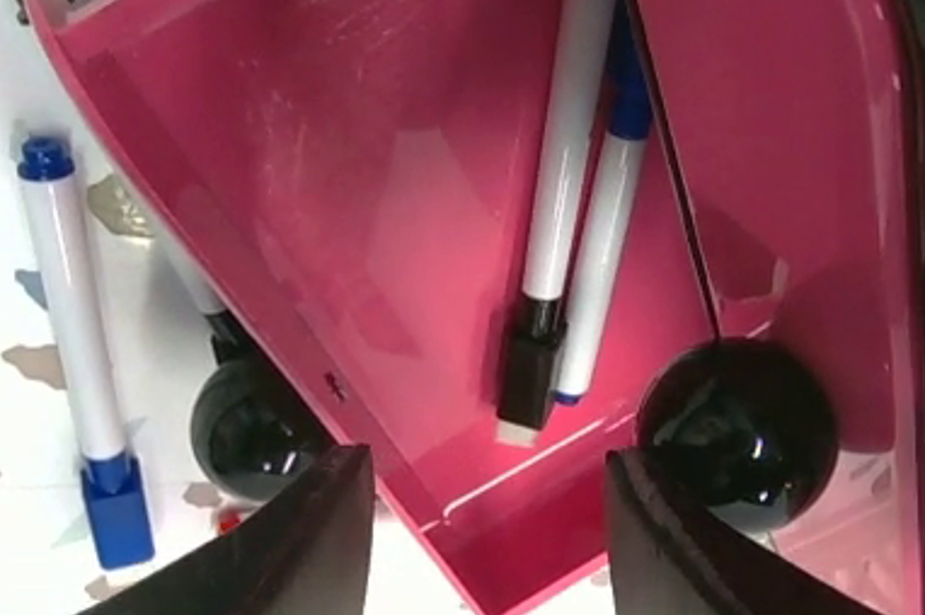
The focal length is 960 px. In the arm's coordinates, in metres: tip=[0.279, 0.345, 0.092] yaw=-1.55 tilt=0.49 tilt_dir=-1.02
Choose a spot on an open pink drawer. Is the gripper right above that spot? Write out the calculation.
Open pink drawer: at (306, 136)
Spot straight below the gripper: (356, 258)
Offset right in the image: about -0.007 m
Offset up in the image: about 0.028 m
Image right, in the arm's axes = (cos(yaw), sin(yaw)) = (cos(-1.55), sin(-1.55)) = (0.021, -1.000)
Image up, in the arm's axes = (-sin(yaw), cos(yaw)) = (1.000, 0.021)
Move = offset right * image right + offset up * image up = -0.007 * (0.021, -1.000) + 0.028 * (1.000, 0.021) = (0.028, 0.008) m
Target = tip + move = (0.279, 0.345) + (0.028, 0.008) = (0.307, 0.353) m
Length of the move = sqrt(0.028^2 + 0.008^2) = 0.029 m
Lined up (within 0.02 m)? 0.029 >= 0.02, so no
